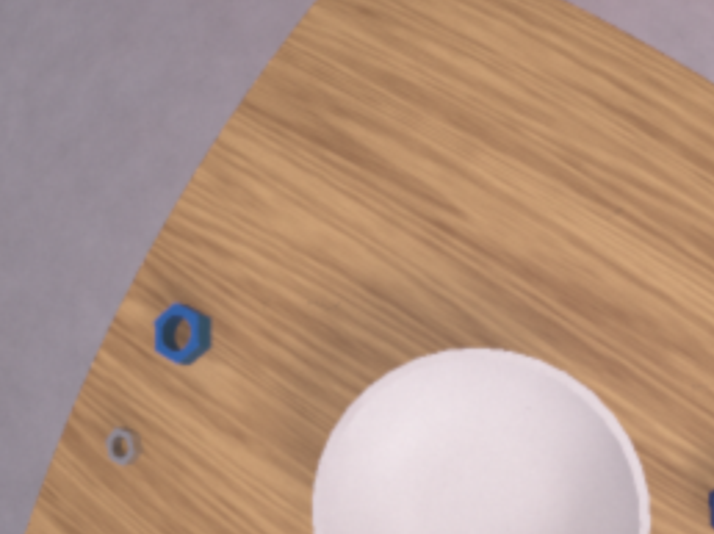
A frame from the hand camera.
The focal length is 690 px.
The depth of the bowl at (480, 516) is 20.9 cm.
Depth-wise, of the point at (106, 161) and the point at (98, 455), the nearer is the point at (98, 455).
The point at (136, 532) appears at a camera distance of 25.1 cm.
